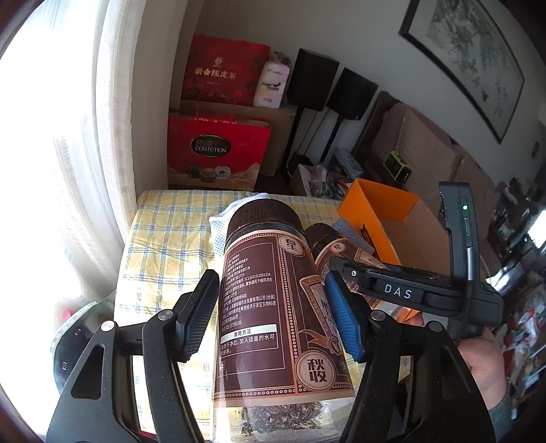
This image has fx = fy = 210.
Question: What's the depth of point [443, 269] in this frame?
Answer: About 369 millimeters.

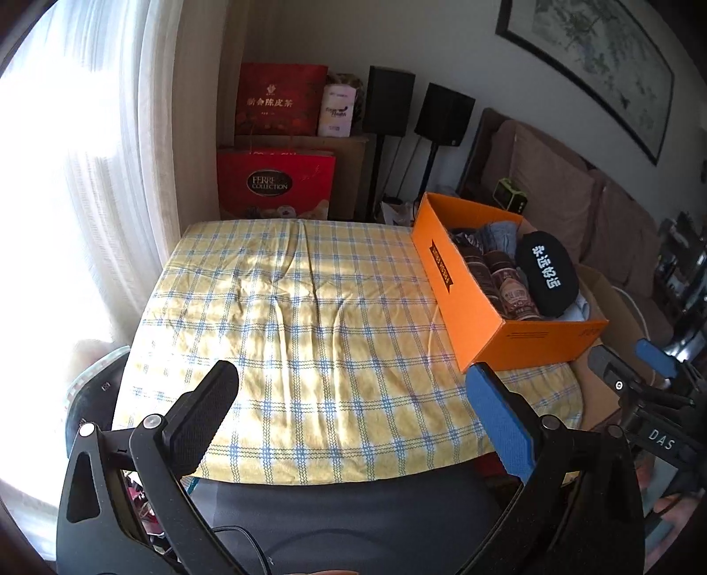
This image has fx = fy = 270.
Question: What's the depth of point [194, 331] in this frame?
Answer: About 273 millimeters.

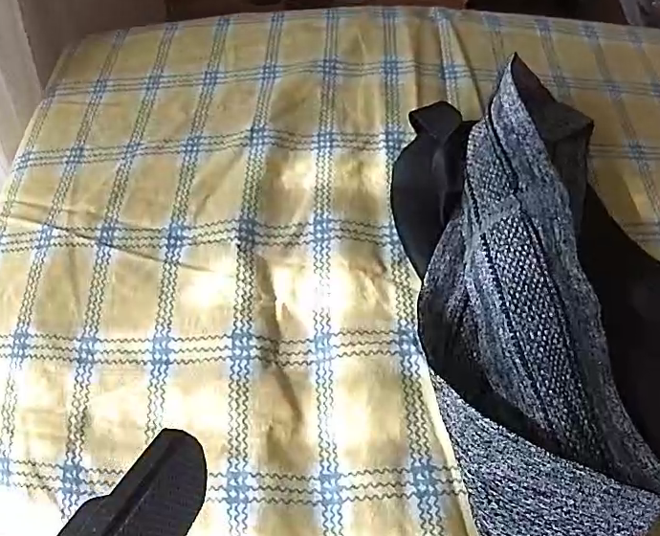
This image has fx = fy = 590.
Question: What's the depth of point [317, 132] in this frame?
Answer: About 248 millimeters.

